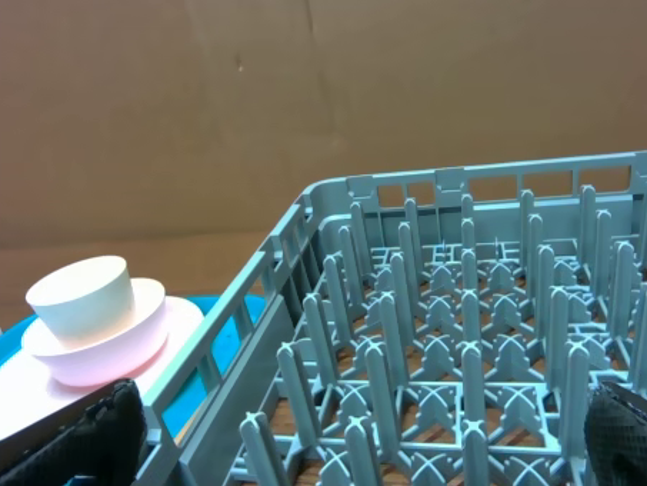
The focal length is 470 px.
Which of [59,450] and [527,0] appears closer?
[59,450]

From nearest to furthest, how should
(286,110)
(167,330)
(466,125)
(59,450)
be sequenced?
(59,450), (167,330), (466,125), (286,110)

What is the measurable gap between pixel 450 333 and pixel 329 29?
37.2cm

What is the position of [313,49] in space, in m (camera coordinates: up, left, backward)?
(0.230, 0.011, -0.550)

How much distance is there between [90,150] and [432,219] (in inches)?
20.21

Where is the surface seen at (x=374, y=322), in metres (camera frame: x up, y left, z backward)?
(-0.070, -0.046, -0.409)

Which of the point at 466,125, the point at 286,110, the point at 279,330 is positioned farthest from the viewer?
the point at 286,110

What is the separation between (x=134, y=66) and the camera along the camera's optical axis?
61.9 centimetres

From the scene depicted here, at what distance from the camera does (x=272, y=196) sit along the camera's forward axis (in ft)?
2.15

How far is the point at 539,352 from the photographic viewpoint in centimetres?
33.9

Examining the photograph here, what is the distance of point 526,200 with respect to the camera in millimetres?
423

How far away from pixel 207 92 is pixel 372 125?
0.715 ft

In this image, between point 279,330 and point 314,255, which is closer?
point 279,330

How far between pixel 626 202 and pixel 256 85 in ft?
1.44

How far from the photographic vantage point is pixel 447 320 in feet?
1.27

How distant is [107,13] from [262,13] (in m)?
0.20

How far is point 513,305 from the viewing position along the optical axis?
0.37m

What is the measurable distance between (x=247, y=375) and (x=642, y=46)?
0.51 metres

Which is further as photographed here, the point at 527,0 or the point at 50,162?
the point at 50,162

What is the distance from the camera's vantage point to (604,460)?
0.09 meters

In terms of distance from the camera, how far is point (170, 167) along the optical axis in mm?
678

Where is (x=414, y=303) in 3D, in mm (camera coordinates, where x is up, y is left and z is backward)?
(-56, -85, -422)

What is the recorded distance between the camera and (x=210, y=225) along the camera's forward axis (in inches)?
27.77
